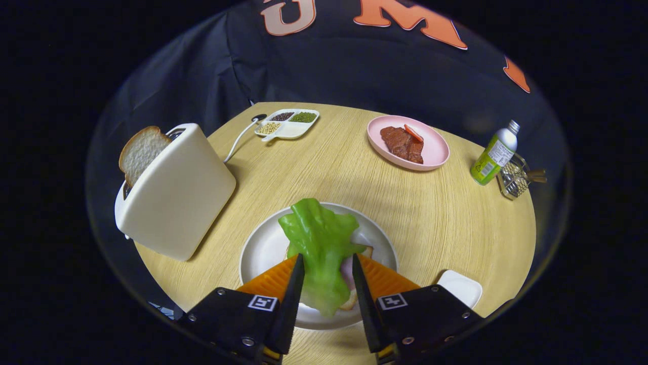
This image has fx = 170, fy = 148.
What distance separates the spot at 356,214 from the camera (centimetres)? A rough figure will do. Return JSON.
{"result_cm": 22}
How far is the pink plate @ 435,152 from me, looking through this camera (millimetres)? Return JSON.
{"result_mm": 333}
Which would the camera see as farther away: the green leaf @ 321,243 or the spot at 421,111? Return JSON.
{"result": "spot at 421,111"}
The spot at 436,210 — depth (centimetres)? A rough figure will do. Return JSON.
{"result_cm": 25}
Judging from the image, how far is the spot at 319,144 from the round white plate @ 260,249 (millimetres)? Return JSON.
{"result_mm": 288}
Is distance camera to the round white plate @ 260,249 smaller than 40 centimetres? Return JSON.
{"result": true}
